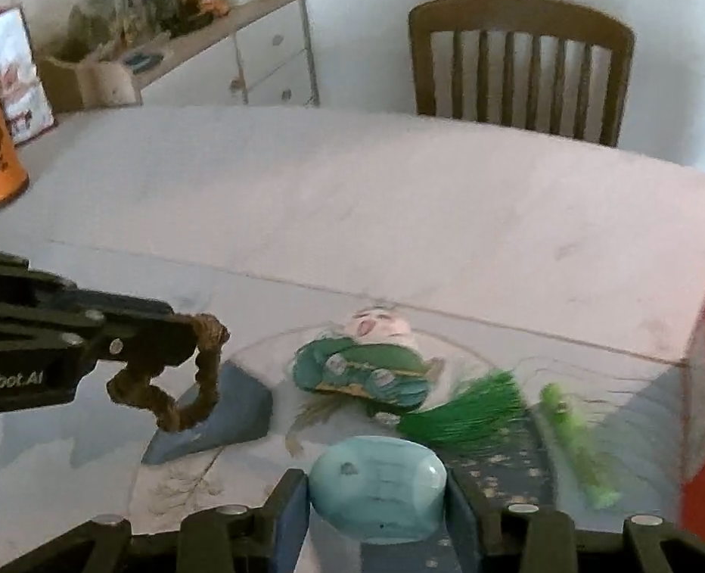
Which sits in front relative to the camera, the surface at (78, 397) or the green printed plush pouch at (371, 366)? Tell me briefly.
That's the green printed plush pouch at (371, 366).

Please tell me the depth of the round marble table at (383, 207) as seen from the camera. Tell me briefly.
Approximately 507 mm.

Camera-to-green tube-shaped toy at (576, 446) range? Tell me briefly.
About 286 mm.

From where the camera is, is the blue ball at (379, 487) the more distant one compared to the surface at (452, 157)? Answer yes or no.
no

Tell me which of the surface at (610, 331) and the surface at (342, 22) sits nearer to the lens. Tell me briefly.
The surface at (610, 331) is closer.

